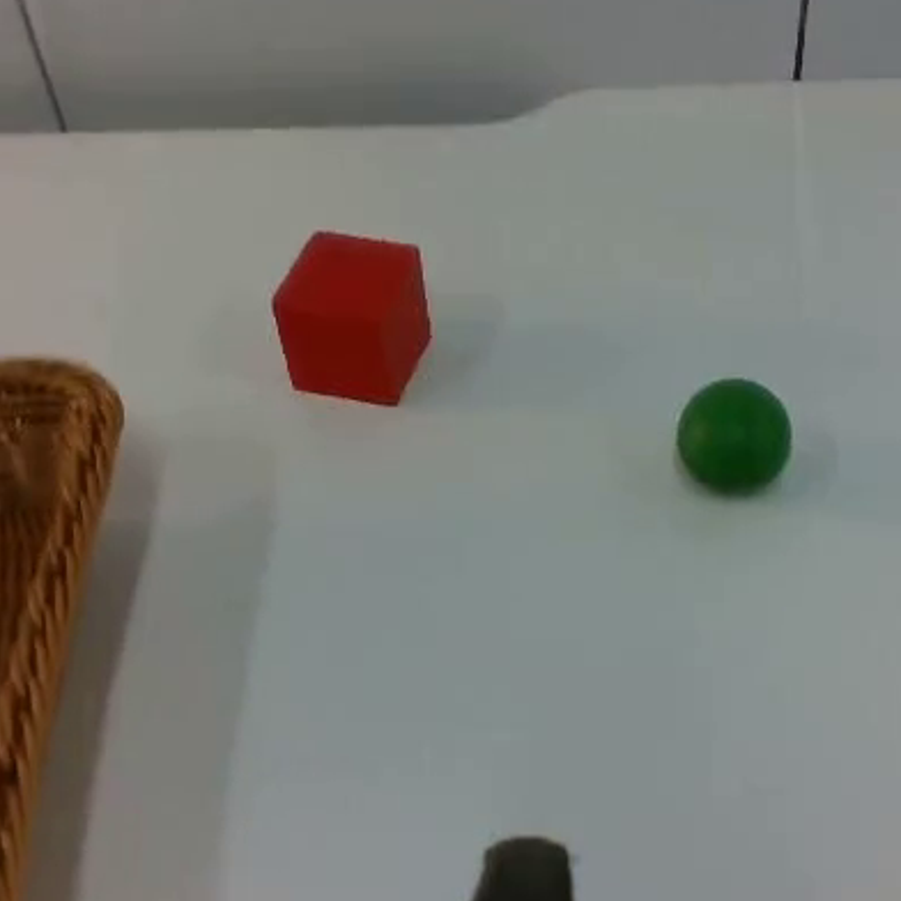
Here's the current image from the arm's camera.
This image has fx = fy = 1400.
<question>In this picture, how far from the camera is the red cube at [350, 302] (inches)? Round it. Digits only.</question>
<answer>22</answer>
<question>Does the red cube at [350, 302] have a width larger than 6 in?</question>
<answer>No.</answer>
